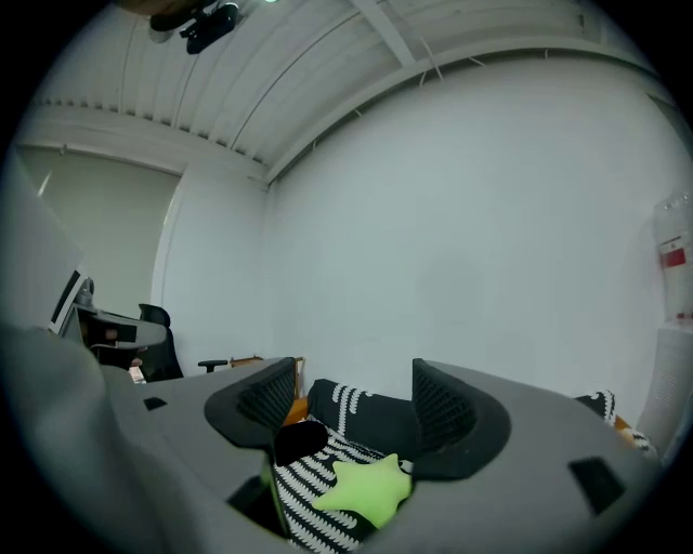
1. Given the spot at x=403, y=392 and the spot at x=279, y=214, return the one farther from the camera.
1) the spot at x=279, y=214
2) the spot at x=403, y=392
1) the spot at x=279, y=214
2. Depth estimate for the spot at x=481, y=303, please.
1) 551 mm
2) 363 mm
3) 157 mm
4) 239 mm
1) 551 mm
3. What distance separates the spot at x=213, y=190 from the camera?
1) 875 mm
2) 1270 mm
2) 1270 mm
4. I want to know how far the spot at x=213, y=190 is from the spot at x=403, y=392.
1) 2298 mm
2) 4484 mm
1) 2298 mm
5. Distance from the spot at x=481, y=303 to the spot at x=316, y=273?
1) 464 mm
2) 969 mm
2) 969 mm
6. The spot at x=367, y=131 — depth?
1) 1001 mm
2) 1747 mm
1) 1001 mm
